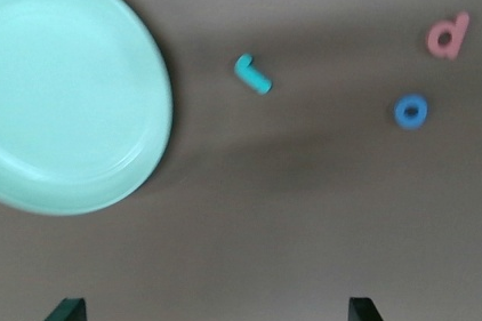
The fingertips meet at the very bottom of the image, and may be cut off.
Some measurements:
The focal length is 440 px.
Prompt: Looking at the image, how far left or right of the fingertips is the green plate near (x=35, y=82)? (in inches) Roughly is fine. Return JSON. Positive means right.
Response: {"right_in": -6}

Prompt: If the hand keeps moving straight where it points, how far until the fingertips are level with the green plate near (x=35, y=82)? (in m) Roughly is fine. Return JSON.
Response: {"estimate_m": 0.19}

